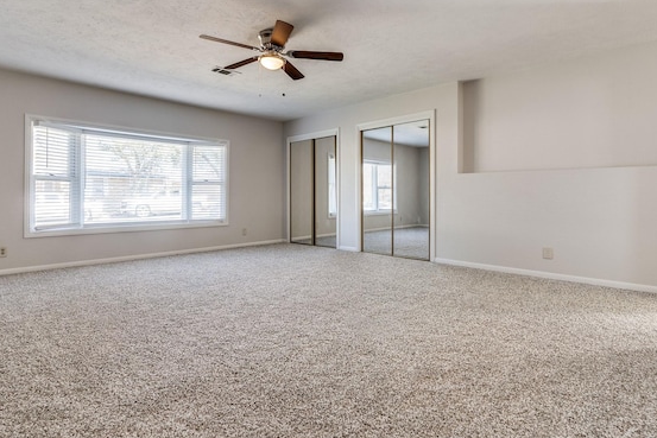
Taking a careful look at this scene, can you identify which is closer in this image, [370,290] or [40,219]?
[370,290]

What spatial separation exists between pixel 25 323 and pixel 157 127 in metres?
3.58

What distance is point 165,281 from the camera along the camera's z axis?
384 cm

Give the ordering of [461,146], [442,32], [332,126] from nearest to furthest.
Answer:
[442,32]
[461,146]
[332,126]

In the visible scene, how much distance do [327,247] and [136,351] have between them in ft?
14.7

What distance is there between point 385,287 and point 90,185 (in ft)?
13.6

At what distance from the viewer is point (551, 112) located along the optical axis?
4.27 m

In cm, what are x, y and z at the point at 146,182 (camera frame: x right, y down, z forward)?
(-279, -56, 537)

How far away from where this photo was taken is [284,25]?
9.27ft

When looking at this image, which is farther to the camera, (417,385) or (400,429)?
(417,385)

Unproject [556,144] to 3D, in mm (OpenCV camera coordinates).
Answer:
(2624, -868, 4261)

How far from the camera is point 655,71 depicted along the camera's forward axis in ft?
12.0

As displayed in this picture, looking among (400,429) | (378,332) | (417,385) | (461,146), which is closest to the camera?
(400,429)

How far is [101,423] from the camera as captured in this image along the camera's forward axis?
1.44 metres

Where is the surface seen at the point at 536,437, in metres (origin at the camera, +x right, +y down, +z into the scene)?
(0.78, 0.83, 1.43)

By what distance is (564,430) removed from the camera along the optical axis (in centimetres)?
147

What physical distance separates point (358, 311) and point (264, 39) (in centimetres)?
247

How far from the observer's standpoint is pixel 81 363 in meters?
1.94

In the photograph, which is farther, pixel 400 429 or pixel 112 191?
pixel 112 191

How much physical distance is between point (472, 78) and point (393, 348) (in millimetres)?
3865

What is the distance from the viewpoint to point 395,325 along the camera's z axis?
2589 millimetres

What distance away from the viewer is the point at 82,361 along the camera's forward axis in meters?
1.97

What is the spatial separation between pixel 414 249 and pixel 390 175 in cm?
121
